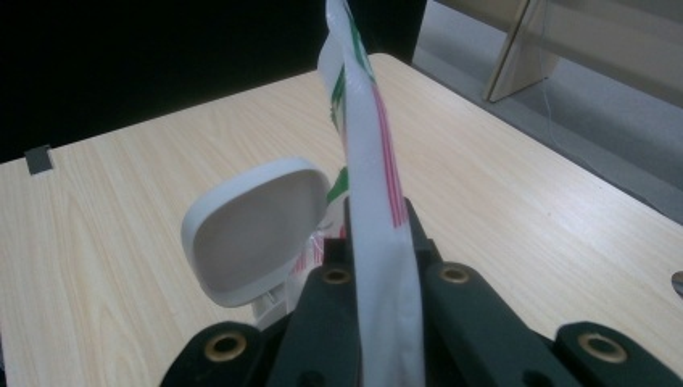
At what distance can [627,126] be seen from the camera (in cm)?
179.4

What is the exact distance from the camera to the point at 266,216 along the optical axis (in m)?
0.159

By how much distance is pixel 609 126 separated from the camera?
178.3 cm

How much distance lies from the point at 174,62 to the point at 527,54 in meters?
1.726

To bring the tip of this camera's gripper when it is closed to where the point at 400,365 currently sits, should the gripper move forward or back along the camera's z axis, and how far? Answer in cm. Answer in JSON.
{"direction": "back", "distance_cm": 4.5}

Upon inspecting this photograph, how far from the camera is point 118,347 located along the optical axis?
0.265 m

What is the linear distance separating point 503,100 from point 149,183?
1906 millimetres

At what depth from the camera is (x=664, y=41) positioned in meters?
1.228

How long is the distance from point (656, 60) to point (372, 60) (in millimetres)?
1290

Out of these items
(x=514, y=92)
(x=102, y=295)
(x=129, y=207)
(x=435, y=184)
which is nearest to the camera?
(x=102, y=295)

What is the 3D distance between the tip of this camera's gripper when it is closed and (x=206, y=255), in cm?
7.6

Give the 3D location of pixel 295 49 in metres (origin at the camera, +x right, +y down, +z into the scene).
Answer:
(-0.093, -0.294, 0.714)

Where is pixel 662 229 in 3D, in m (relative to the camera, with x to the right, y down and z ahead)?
(0.362, 0.041, 0.392)

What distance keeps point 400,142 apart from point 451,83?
1756 millimetres

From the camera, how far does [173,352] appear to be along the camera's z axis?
0.869 feet

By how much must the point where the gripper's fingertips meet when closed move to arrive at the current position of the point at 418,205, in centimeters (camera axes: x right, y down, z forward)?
(7.6, 0.7, 27.6)

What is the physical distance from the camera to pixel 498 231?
37.2cm

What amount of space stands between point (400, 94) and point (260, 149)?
0.802 ft

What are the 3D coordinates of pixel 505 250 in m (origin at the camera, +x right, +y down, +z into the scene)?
(0.167, 0.058, 0.355)

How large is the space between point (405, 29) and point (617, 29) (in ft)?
2.605

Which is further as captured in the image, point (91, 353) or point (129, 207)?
point (129, 207)

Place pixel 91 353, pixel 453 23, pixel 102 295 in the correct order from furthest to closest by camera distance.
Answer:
pixel 453 23 → pixel 102 295 → pixel 91 353

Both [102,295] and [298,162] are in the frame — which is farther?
[102,295]

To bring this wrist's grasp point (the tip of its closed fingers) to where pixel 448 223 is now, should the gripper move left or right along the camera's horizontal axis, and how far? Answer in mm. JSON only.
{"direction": "right", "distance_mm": 106}

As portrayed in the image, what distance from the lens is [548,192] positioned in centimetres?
41.9

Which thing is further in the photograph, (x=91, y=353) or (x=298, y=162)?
(x=91, y=353)

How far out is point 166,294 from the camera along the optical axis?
0.973 ft
